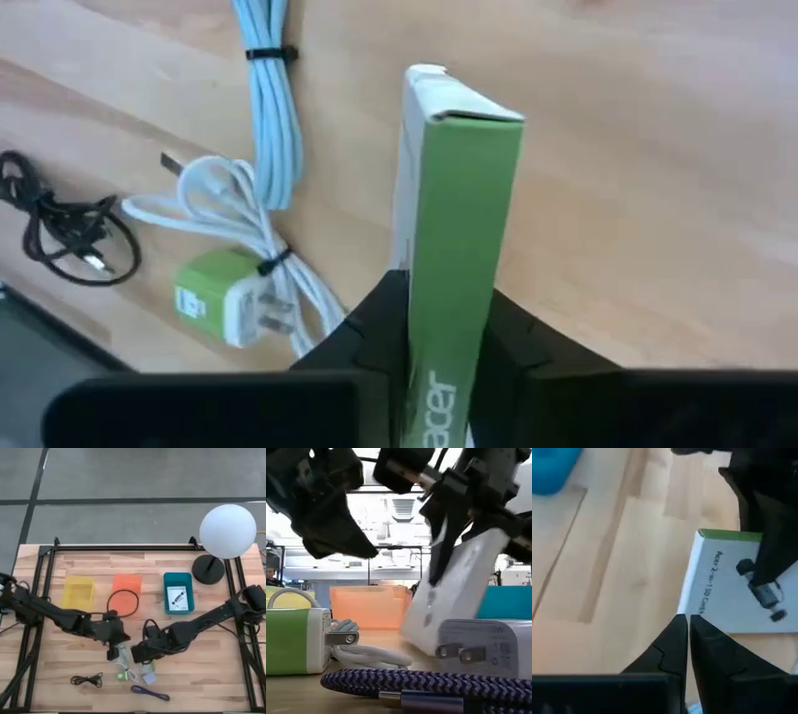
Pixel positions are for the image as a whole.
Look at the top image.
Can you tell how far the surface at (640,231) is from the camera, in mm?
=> 127
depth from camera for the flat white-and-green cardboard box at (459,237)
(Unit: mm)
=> 64
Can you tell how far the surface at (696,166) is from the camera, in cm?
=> 11.6
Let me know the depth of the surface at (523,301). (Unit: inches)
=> 5.9
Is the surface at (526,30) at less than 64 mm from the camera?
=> no
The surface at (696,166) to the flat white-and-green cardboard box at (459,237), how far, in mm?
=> 95
